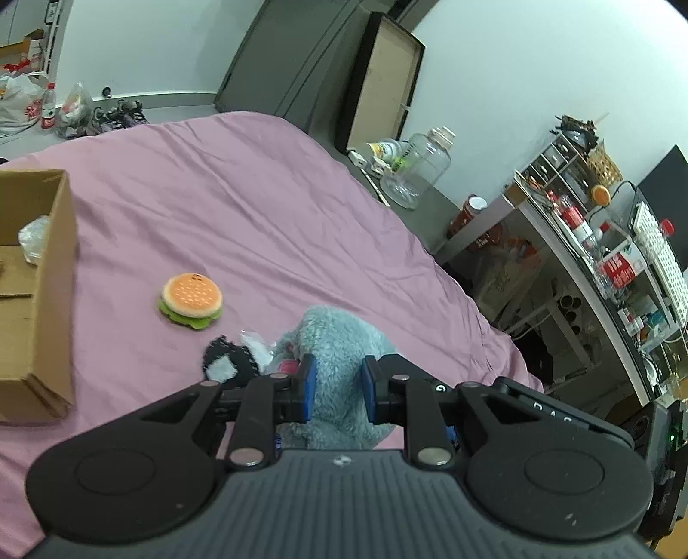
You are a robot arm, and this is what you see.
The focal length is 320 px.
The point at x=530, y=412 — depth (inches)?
2.9 inches.
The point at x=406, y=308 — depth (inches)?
18.4 inches.
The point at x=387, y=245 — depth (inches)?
21.3 inches.
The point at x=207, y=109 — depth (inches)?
53.7 inches.
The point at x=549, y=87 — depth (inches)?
26.8 inches.
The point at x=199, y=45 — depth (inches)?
40.5 inches.
